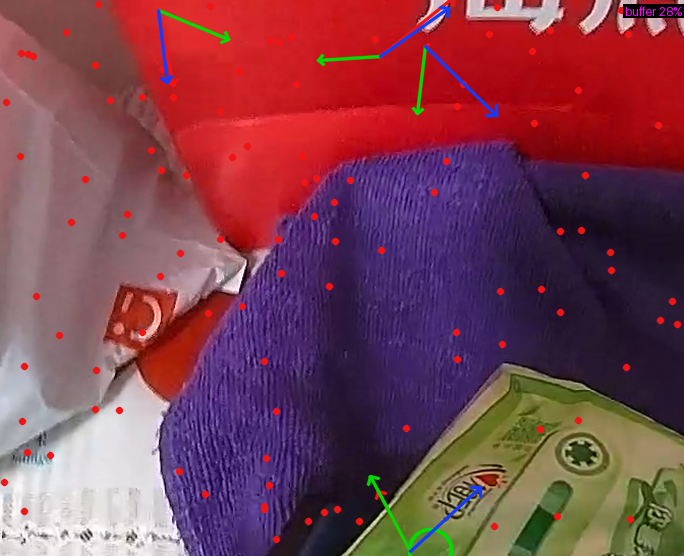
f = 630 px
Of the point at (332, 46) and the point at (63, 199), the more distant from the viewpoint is the point at (63, 199).
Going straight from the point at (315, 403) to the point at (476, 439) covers 0.035 m.
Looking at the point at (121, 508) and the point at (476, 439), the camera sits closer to the point at (476, 439).
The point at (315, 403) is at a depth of 0.129 m.
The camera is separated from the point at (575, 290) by 0.149 m.
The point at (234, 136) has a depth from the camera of 0.157 m.
